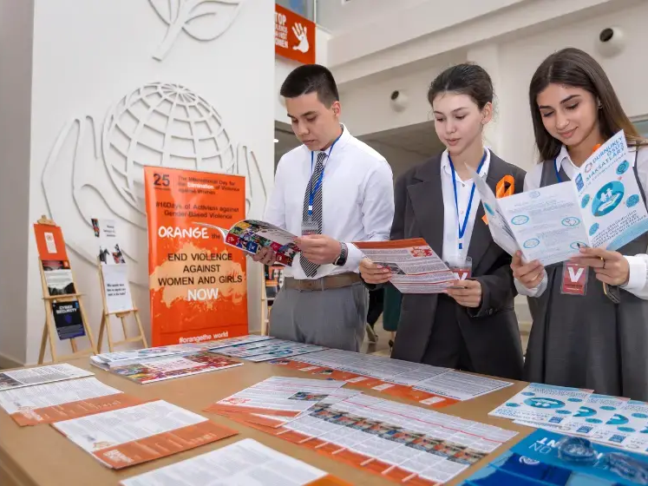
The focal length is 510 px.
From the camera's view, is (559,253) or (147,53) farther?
(147,53)

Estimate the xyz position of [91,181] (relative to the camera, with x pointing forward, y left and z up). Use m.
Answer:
(4.17, 1.82, 0.48)

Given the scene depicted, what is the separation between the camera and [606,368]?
129 cm

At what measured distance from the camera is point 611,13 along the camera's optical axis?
5.68 meters

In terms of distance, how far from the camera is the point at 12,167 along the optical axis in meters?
4.17

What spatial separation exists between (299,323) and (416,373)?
2.47ft

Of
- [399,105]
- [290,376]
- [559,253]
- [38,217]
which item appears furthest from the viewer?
[399,105]

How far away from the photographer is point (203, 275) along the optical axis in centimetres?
439

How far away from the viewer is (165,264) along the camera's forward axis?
4202 mm

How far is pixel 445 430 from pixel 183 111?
431 centimetres

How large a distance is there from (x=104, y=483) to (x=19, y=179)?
12.7 feet

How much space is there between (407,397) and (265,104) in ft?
15.1

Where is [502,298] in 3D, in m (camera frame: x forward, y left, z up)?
(1.54, -0.55, -0.17)

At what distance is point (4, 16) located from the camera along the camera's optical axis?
4338 mm

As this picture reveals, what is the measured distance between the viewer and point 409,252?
55.4 inches

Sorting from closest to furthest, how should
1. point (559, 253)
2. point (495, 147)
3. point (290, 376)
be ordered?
point (559, 253) → point (290, 376) → point (495, 147)

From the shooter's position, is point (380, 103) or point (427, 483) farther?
point (380, 103)

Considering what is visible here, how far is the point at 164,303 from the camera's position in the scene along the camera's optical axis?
4.16 meters

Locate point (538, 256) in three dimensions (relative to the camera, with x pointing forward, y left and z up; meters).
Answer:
(1.23, -0.53, -0.03)

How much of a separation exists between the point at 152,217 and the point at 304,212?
7.58ft

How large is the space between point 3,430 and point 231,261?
11.6 ft

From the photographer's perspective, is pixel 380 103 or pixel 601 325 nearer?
pixel 601 325

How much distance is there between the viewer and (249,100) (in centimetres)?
522
